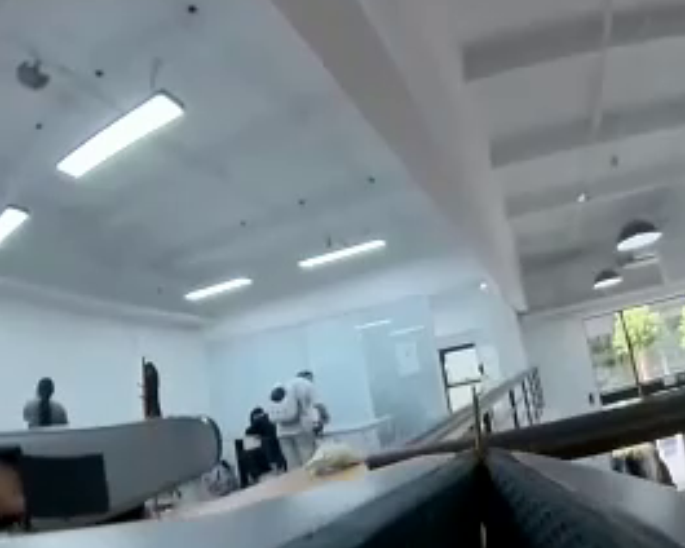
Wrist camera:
Operator: What's the range from the camera to the surface at 231,174? (Unit: centimetres)
Robot: 468 centimetres
Operator: How much extra distance from the camera does the surface at 350,195 have compared with the surface at 277,407? (Unit: centimetres)
Robot: 116 centimetres
Operator: Depth-wise, the surface at 613,277 or the surface at 280,399: which comes first?
Robot: the surface at 280,399
Operator: Give me the range from the camera to the surface at 619,117. (Unit: centimetres)
Robot: 345 centimetres
Operator: The surface at 272,200 — depth? (Unit: centimetres)
Robot: 538 centimetres
Operator: Can you estimate how far the surface at 277,407 is from the surface at 272,200? (Unit: centimetres)
Robot: 265 centimetres
